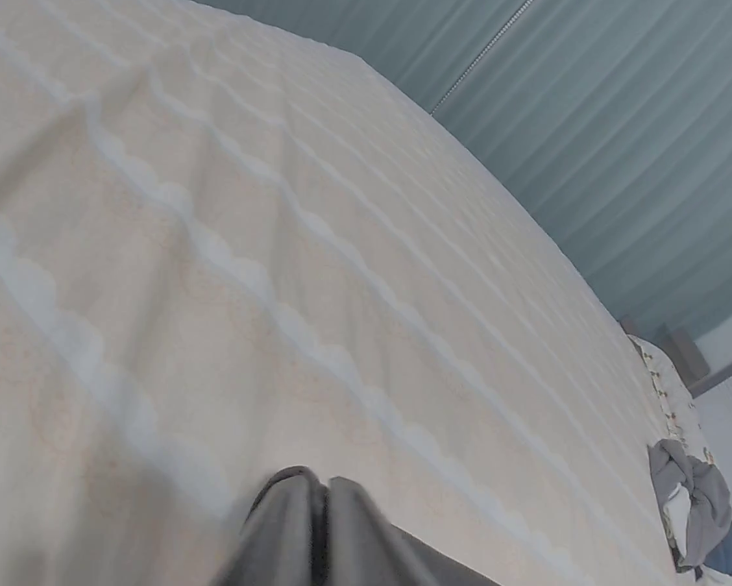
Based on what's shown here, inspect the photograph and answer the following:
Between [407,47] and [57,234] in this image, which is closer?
[57,234]

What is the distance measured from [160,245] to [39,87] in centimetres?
15.2

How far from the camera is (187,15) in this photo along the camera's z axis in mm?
351

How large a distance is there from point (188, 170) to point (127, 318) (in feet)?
0.330

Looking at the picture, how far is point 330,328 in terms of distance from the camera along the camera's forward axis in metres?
0.164

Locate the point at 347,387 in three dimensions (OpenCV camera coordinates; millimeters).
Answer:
(-8, 43, 148)

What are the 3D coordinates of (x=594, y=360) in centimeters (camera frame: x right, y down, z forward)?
(38.4, 10.7, 50.6)

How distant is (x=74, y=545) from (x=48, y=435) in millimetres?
32

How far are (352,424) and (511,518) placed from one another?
12.2 cm

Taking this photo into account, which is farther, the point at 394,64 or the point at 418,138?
the point at 394,64

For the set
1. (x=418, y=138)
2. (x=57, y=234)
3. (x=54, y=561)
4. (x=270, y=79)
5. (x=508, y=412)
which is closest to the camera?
(x=54, y=561)

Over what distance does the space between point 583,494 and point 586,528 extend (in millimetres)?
30

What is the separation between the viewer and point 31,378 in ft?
0.223

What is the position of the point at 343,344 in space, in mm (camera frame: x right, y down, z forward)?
(-11, 25, 163)

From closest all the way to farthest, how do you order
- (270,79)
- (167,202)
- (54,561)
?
(54,561)
(167,202)
(270,79)

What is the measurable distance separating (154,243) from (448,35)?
4.962ft

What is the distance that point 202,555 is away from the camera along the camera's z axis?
0.241 feet

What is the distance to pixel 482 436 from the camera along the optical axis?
194mm

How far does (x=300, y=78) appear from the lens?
1.368 feet

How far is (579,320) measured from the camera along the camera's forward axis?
1.947ft

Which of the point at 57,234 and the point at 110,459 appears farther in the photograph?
the point at 57,234

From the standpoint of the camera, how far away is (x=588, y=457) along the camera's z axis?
28.2cm

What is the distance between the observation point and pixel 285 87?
0.351m
